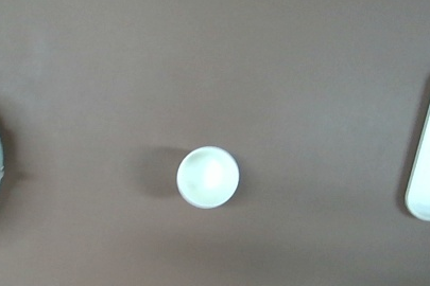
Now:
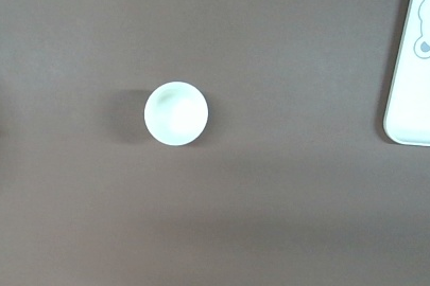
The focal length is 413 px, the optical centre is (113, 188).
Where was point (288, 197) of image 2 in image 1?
[308, 261]
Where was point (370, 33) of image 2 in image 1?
[395, 111]
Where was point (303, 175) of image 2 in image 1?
[323, 241]
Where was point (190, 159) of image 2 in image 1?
[215, 217]
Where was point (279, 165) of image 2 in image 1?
[301, 230]
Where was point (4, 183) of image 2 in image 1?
[32, 226]
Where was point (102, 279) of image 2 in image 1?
out of view
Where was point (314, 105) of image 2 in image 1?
[339, 175]
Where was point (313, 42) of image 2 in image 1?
[341, 116]
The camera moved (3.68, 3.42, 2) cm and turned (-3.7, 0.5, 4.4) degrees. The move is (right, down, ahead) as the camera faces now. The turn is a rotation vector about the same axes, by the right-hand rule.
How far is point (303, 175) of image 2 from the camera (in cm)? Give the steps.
In image 1: (323, 241)
Lens distortion: small
Without the rotation = (323, 241) rotated by (3.7, -0.5, -4.4) degrees = (320, 198)
Parallax in y = 198 - 175 = 23 px
Pixels from centre = 198 - 188 = 10 px
Depth = (focal length * move down - pixels from centre * move ahead) / parallax = (413 * 3.42 - 10 * 2) / 23 = (1412.46 - 20) / 23 = 1392.46 / 23 = 60.5 cm
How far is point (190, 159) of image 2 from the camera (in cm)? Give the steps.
In image 1: (215, 217)
Lens distortion: small
Without the rotation = (215, 217) rotated by (3.7, -0.5, -4.4) degrees = (212, 183)
Parallax in y = 183 - 159 = 24 px
Pixels from centre = 183 - 188 = -5 px
Depth = (focal length * move down - pixels from centre * move ahead) / parallax = (413 * 3.42 - (-5) * 2) / 24 = (1412.46 - (-10)) / 24 = 1422.46 / 24 = 59.3 cm
